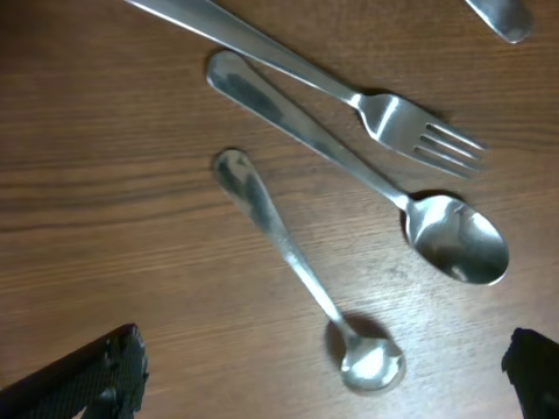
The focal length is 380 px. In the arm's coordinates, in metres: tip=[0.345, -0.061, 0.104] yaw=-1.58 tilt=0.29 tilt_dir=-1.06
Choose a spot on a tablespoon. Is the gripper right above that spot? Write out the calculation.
Tablespoon: at (373, 364)
Where the gripper would land: (272, 216)
Offset right in the picture ≈ 0.060 m
Offset up in the picture ≈ -0.103 m
Picture right, in the arm's axes = (cos(yaw), sin(yaw)) = (cos(-1.58), sin(-1.58)) = (-0.009, -1.000)
Picture up, in the arm's axes = (-sin(yaw), cos(yaw)) = (1.000, -0.009)
Move = offset right × picture right + offset up × picture up = 0.060 × (-0.009, -1.000) + (-0.103) × (1.000, -0.009) = (-0.104, -0.059) m
New position = tip + move = (0.345, -0.061) + (-0.104, -0.059) = (0.241, -0.120) m
Distance to move = √((-0.104)² + (-0.059)²) = 0.120 m
Lined up (within 0.02 m)? 0.120 ≥ 0.02, so no
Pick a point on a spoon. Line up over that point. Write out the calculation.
Spoon: at (453, 236)
Where the gripper would land: (272, 216)
Offset right in the picture ≈ 0.106 m
Offset up in the picture ≈ -0.019 m
Picture right, in the arm's axes = (cos(yaw), sin(yaw)) = (cos(-1.58), sin(-1.58)) = (-0.009, -1.000)
Picture up, in the arm's axes = (-sin(yaw), cos(yaw)) = (1.000, -0.009)
Move = offset right × picture right + offset up × picture up = 0.106 × (-0.009, -1.000) + (-0.019) × (1.000, -0.009) = (-0.020, -0.106) m
New position = tip + move = (0.345, -0.061) + (-0.020, -0.106) = (0.325, -0.167) m
Distance to move = √((-0.020)² + (-0.106)²) = 0.108 m
Lined up before moving (within 0.02 m)? 0.108 ≥ 0.02, so no
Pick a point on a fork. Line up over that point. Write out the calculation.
Fork: at (402, 126)
Where the gripper would land: (272, 216)
Offset right in the picture ≈ 0.071 m
Offset up in the picture ≈ 0.047 m
Picture right, in the arm's axes = (cos(yaw), sin(yaw)) = (cos(-1.58), sin(-1.58)) = (-0.009, -1.000)
Picture up, in the arm's axes = (-sin(yaw), cos(yaw)) = (1.000, -0.009)
Move = offset right × picture right + offset up × picture up = 0.071 × (-0.009, -1.000) + 0.047 × (1.000, -0.009) = (0.046, -0.071) m
New position = tip + move = (0.345, -0.061) + (0.046, -0.071) = (0.391, -0.132) m
Distance to move = √(0.046² + (-0.071)²) = 0.085 m
Lined up before moving (within 0.02 m)? 0.085 ≥ 0.02, so no
